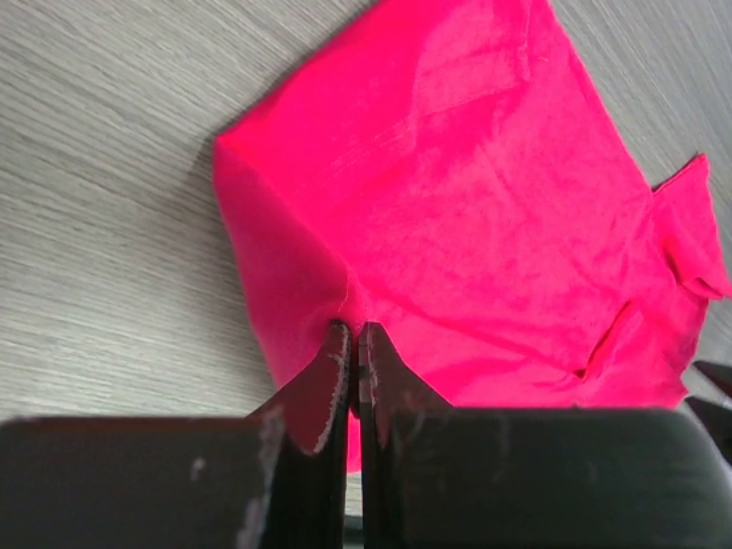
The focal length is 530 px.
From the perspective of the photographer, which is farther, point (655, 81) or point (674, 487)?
point (655, 81)

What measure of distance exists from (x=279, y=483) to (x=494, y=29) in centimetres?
31.6

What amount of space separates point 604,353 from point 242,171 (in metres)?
0.379

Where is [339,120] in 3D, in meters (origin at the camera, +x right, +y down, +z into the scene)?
(-0.013, -0.076, 0.257)

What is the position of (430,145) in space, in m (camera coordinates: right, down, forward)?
(0.037, -0.073, 0.298)

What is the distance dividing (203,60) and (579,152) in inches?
11.21

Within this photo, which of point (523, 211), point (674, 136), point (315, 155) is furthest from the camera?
point (674, 136)

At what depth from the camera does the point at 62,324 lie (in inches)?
8.55

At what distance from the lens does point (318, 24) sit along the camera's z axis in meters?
0.249

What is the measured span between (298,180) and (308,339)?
109 millimetres

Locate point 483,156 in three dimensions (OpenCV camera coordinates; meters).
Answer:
(0.073, -0.073, 0.323)

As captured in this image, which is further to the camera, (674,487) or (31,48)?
(31,48)

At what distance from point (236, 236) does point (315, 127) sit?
0.236ft

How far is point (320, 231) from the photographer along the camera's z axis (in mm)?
272

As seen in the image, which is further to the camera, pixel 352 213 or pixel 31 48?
pixel 352 213

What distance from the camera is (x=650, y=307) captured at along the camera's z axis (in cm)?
50.5

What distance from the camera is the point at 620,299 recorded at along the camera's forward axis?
0.471 m

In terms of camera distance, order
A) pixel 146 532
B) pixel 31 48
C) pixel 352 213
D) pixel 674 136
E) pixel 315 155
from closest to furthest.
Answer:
pixel 146 532, pixel 31 48, pixel 315 155, pixel 352 213, pixel 674 136

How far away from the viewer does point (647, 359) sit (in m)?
0.528

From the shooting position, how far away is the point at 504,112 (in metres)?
0.326

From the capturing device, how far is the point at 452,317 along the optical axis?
0.349 m

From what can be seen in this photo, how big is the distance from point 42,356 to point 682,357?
0.604 m

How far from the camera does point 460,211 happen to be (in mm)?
328
